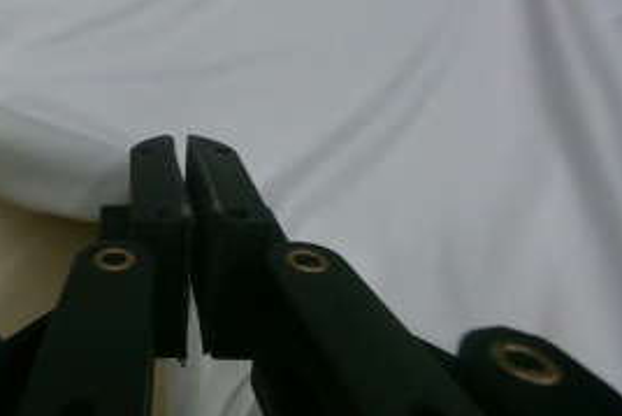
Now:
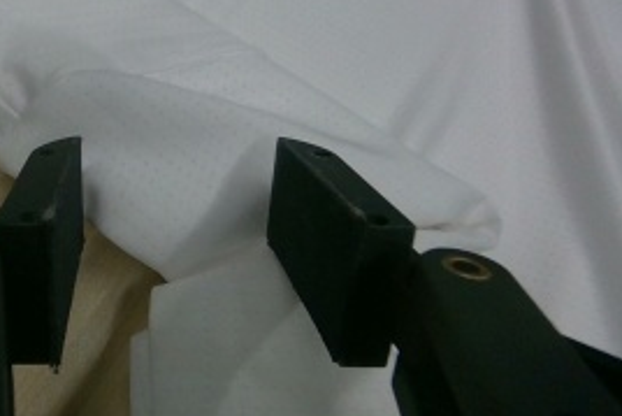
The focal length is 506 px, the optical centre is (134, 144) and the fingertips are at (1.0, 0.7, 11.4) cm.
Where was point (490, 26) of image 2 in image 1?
[482, 15]
